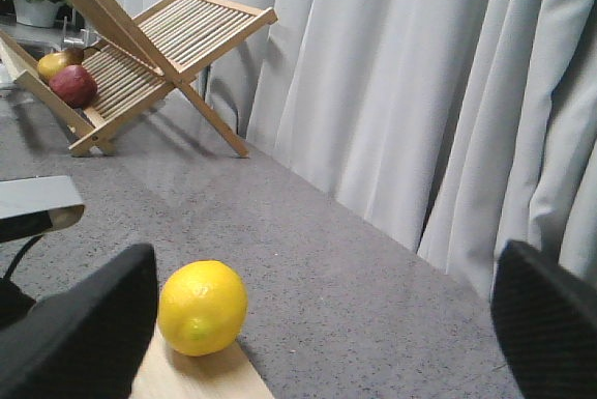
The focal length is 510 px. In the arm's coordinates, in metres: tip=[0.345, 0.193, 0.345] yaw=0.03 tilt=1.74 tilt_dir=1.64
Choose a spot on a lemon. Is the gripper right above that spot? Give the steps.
Lemon: at (203, 301)
Where the gripper would land: below the picture
Offset right in the picture ≈ -0.064 m
Offset up in the picture ≈ 0.217 m
Picture right, in the arm's axes = (cos(yaw), sin(yaw)) = (cos(0.03), sin(0.03)) = (1.000, 0.030)
Picture up, in the arm's axes = (-sin(yaw), cos(yaw)) = (-0.030, 1.000)
Move = offset right * picture right + offset up * picture up = -0.064 * (1.000, 0.030) + 0.217 * (-0.030, 1.000) = (-0.071, 0.215) m
Goal = tip + move = (0.345, 0.193) + (-0.071, 0.215) = (0.274, 0.408) m
Length of the move = sqrt((-0.071)^2 + 0.215^2) = 0.226 m
Lined up (within 0.02 m)? 0.226 >= 0.02, so no
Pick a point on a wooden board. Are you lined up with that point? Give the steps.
Wooden board: at (219, 375)
Where the gripper would land: below the picture
Offset right in the picture ≈ -0.043 m
Offset up in the picture ≈ 0.219 m
Picture right, in the arm's axes = (cos(yaw), sin(yaw)) = (cos(0.03), sin(0.03)) = (1.000, 0.030)
Picture up, in the arm's axes = (-sin(yaw), cos(yaw)) = (-0.030, 1.000)
Move = offset right * picture right + offset up * picture up = -0.043 * (1.000, 0.030) + 0.219 * (-0.030, 1.000) = (-0.050, 0.218) m
Goal = tip + move = (0.345, 0.193) + (-0.050, 0.218) = (0.295, 0.411) m
Length of the move = sqrt((-0.050)^2 + 0.218^2) = 0.224 m
Lined up (within 0.02 m)? 0.224 >= 0.02, so no
